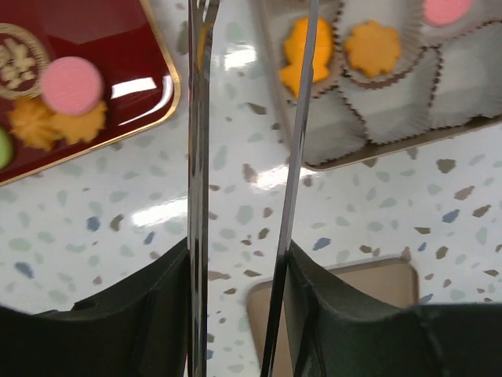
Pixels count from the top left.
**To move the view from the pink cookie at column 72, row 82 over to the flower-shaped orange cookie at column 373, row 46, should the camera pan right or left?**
right

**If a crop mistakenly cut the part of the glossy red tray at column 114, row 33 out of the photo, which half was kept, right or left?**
right

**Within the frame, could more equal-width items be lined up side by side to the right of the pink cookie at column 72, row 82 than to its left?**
yes

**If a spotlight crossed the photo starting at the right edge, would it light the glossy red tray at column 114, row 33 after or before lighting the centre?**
after

